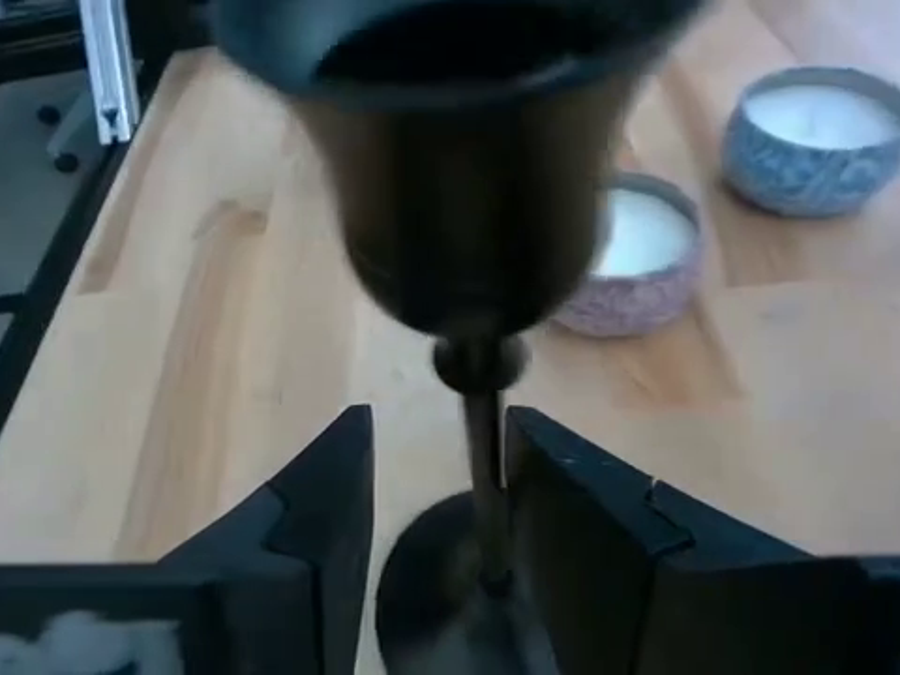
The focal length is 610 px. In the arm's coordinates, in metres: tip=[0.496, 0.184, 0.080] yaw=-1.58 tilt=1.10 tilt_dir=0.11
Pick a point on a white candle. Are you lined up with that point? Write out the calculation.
White candle: at (820, 115)
Going straight down, the gripper lands at: (452, 438)
Gap right in the picture ≈ 0.146 m
Gap up in the picture ≈ 0.162 m
Picture right, in the arm's axes = (cos(yaw), sin(yaw)) = (cos(-1.58), sin(-1.58)) = (-0.009, -1.000)
Picture up, in the arm's axes = (-sin(yaw), cos(yaw)) = (1.000, -0.009)
Move = gap right × picture right + gap up × picture up = 0.146 × (-0.009, -1.000) + 0.162 × (1.000, -0.009) = (0.161, -0.147) m
Goal = tip + move = (0.496, 0.184) + (0.161, -0.147) = (0.657, 0.037) m
Distance to move = √(0.161² + (-0.147)²) = 0.218 m
Lined up (within 0.02 m)? 0.218 ≥ 0.02, so no
